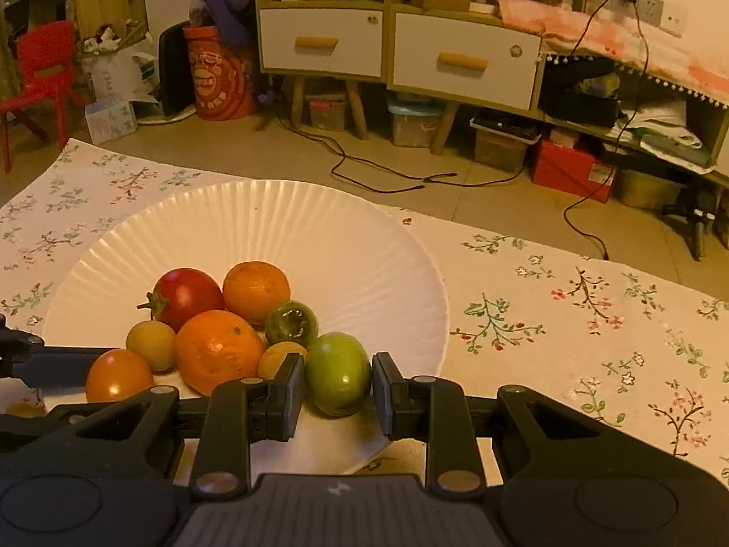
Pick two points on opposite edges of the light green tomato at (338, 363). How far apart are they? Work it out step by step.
Actual span: about 3.1 cm
Edges: (338, 332), (338, 418)
Span in pixels = 418 - 332 = 86 px
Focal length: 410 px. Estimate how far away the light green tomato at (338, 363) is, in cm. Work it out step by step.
Distance from the camera = focal length * actual span / span in pixels = 410 * 3.1 / 86 = 14.8 cm
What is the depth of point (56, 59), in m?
1.187
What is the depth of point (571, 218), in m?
0.882
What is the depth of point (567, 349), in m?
0.211
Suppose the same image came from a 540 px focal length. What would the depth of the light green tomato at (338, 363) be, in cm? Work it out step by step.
Distance from the camera = focal length * actual span / span in pixels = 540 * 3.1 / 86 = 19.5 cm
